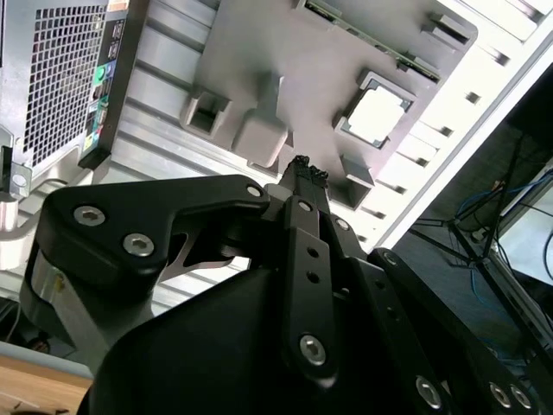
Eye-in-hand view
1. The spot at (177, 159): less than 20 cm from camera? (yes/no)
No
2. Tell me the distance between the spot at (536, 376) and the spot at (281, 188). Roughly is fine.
227 cm
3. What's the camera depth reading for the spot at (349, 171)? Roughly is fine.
35 cm
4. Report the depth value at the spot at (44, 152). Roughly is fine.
25 cm
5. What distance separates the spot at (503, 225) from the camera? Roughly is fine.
129 cm
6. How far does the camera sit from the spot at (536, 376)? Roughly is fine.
175 cm
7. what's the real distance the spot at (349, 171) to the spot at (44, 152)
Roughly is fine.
26 cm
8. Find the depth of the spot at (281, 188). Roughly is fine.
14 cm
